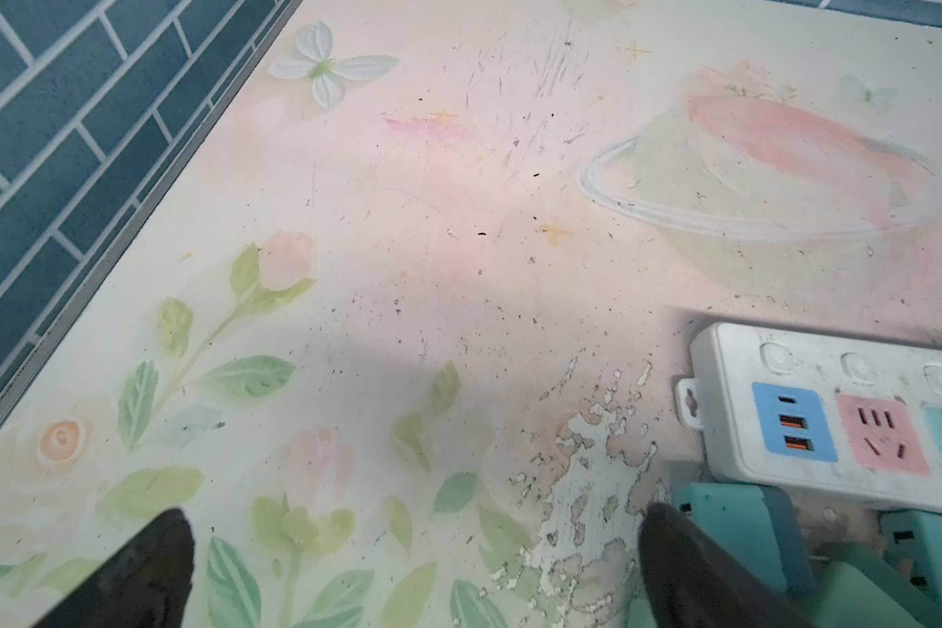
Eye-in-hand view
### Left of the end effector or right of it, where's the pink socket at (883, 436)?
Right

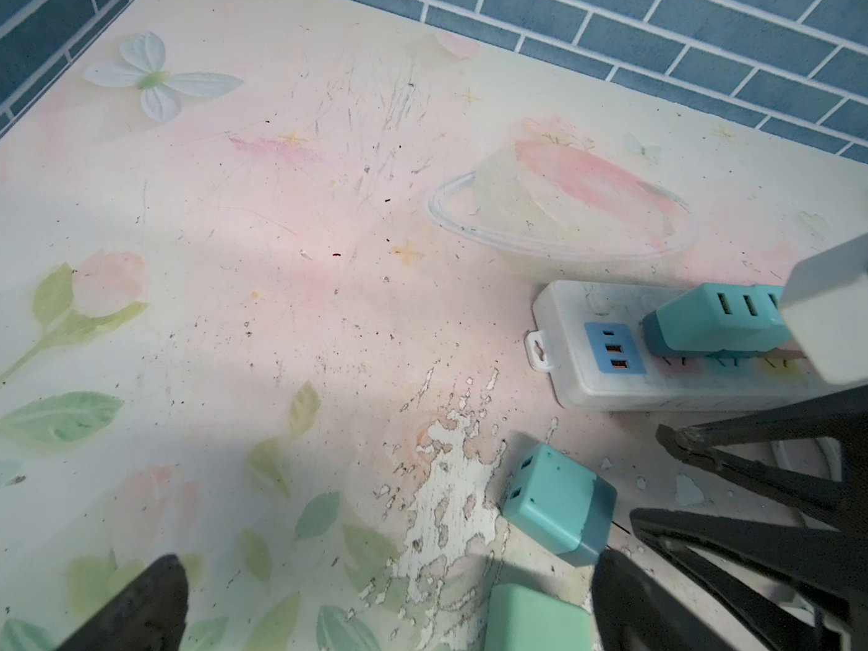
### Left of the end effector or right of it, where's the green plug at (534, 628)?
Right

